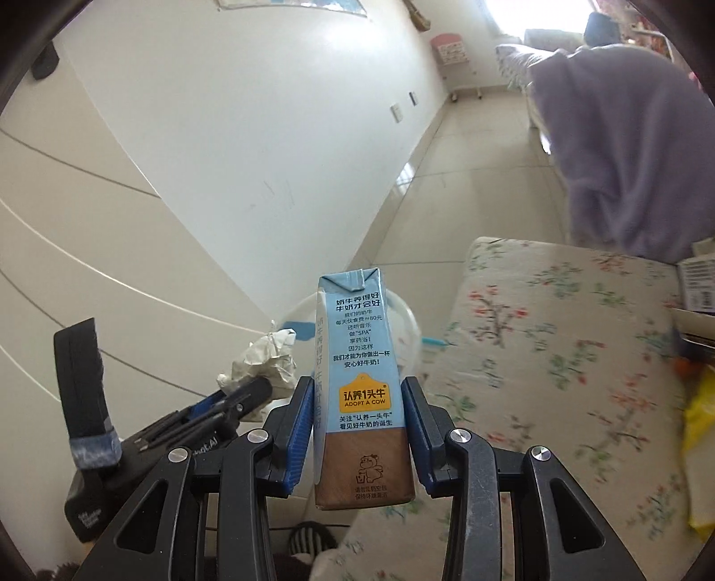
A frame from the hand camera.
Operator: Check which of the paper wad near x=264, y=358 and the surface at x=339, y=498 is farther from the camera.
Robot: paper wad near x=264, y=358
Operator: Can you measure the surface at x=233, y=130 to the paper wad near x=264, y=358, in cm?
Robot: 50.2
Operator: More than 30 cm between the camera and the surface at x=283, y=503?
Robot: yes
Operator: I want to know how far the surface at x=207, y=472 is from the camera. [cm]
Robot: 6.2
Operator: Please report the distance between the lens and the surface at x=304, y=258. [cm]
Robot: 63.0
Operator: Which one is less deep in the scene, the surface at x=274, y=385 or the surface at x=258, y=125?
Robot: surface at x=274, y=385
